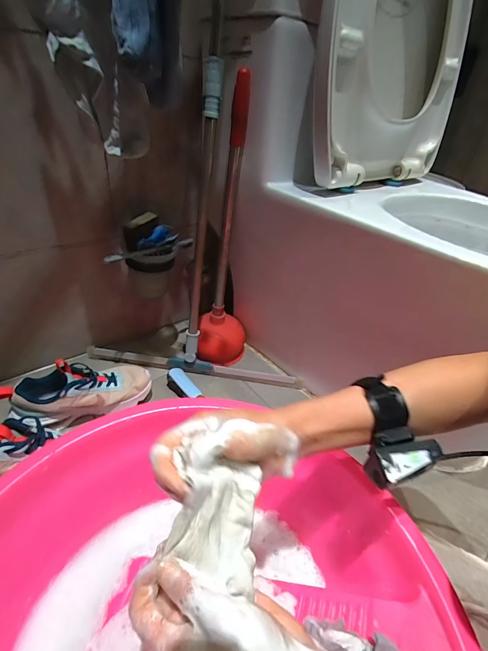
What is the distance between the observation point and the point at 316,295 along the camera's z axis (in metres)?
0.66

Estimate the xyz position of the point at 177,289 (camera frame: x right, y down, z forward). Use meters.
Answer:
(-0.174, -0.095, 0.872)

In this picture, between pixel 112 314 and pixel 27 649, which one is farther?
pixel 112 314

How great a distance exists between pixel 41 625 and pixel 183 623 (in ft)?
0.84

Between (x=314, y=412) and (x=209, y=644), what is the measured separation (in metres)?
0.18

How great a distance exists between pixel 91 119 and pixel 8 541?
1.686 ft

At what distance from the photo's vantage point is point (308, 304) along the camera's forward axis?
2.225 feet

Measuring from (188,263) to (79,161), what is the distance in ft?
1.03

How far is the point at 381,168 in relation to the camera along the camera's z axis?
0.63 metres

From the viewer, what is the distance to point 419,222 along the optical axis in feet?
2.18

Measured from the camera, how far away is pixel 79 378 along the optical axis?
0.61 meters

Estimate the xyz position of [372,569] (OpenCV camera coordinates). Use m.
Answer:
(0.146, 0.277, 0.379)

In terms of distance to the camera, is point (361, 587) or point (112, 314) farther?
point (112, 314)

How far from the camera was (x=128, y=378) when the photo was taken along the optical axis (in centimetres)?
65.6

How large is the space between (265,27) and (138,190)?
0.34m

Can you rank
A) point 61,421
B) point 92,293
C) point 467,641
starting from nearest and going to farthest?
1. point 467,641
2. point 61,421
3. point 92,293

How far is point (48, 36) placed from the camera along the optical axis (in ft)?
1.28

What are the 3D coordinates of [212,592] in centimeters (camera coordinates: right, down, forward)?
(-2.2, 18.8, 23.6)

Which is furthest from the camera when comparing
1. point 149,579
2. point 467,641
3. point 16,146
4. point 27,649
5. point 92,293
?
point 92,293

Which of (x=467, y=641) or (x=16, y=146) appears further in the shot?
(x=16, y=146)

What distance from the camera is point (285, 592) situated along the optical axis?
14.14 inches

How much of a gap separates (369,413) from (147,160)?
60.2 cm

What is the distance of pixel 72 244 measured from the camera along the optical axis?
62.5 centimetres
